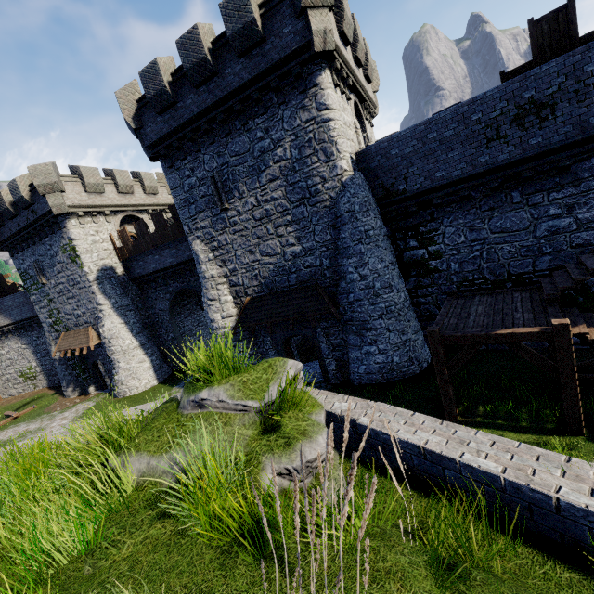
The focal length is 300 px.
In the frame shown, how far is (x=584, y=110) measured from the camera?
9.24 metres

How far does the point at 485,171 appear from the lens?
1103 centimetres

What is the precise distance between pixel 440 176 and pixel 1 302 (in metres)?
39.0

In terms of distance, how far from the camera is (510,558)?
8.08 feet

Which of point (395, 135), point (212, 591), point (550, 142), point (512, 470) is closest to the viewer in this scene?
point (212, 591)

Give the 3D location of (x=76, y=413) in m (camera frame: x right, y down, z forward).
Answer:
(-16.58, 8.76, 22.34)

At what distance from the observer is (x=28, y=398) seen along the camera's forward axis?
29.7 metres

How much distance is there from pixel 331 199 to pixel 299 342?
1223cm

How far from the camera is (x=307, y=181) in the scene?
517 inches

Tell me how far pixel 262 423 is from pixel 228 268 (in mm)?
13072

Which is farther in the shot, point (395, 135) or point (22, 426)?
point (22, 426)

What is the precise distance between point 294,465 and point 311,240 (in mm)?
11344

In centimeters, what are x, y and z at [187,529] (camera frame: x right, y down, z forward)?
(-112, 238, 304)

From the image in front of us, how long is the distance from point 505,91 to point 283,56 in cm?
810

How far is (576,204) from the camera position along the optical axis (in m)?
10.4

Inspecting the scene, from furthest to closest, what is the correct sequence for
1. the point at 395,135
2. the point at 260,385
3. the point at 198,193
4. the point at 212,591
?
the point at 198,193 → the point at 395,135 → the point at 260,385 → the point at 212,591

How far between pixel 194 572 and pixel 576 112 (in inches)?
566

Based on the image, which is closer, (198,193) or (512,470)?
(512,470)

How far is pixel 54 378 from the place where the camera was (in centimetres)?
3080

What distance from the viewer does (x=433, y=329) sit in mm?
8984

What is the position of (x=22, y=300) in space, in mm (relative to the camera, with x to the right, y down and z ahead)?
(-26376, 312, 28562)

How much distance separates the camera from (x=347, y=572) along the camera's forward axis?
90.7 inches

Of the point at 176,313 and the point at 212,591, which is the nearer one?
the point at 212,591
